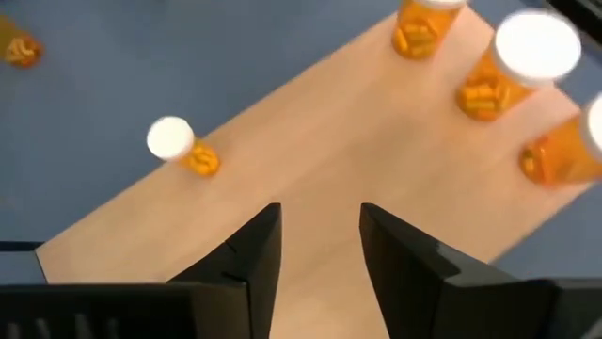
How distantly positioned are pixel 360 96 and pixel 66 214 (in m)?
0.291

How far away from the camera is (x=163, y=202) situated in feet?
0.770

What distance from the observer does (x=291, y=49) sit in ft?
1.025

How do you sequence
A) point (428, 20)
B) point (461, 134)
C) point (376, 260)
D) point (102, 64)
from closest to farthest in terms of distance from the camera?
point (376, 260)
point (428, 20)
point (461, 134)
point (102, 64)

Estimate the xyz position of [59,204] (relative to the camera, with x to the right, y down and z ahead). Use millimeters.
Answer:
(-231, 36, 289)

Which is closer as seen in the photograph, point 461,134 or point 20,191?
point 461,134

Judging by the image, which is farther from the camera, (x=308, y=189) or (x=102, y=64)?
(x=102, y=64)

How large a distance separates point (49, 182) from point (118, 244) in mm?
136

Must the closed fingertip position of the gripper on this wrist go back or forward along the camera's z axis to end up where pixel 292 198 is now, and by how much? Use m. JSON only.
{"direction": "forward", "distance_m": 0.118}

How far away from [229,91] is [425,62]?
0.598ft

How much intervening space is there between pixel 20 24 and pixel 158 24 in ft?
0.561

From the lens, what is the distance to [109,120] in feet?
1.015

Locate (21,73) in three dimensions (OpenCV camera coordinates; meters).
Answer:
(-0.310, -0.103, 0.335)

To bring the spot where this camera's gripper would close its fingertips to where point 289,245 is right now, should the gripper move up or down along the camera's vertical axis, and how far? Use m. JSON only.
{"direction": "down", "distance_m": 0.038}

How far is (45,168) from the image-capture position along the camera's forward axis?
301mm

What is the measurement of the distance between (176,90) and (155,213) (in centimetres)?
13.9

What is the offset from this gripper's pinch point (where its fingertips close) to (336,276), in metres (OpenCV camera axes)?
(0.014, 0.057, 0.101)

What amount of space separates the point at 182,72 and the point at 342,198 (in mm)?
217

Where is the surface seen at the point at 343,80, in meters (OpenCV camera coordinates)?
(0.036, -0.070, 0.249)

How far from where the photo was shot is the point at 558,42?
0.557 feet

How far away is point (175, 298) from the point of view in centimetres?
3.3

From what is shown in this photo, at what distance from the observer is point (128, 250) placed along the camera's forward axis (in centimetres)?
22.7

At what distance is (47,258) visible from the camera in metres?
0.230

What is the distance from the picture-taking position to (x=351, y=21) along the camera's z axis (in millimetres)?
315

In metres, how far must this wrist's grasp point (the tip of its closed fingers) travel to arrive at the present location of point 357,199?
0.118

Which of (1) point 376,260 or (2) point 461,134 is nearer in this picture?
(1) point 376,260

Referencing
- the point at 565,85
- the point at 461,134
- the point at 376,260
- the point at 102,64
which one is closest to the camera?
the point at 376,260
